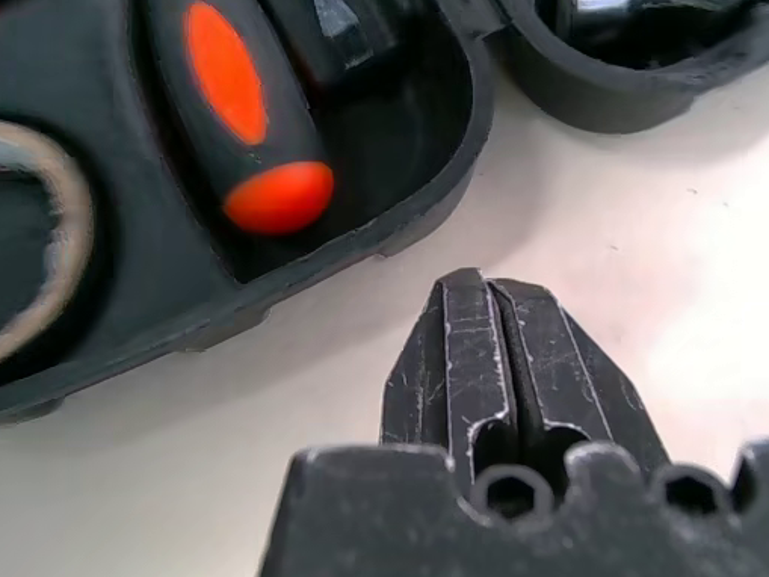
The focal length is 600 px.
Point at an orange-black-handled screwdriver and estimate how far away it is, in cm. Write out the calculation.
Pixel: (228, 74)
Endpoints: (169, 89), (278, 42)
Size in the image = √((278 − 169)² + (89 − 42)²) = 119 px
Real size ≈ 2.4 cm
Depth = focal length × real size / size in the image = 600 × 2.4 / 119 = 12.1 cm
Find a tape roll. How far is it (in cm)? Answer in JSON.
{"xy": [3, 148], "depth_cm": 11.8}
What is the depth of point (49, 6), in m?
0.13
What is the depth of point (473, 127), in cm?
11.3
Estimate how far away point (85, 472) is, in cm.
12.6
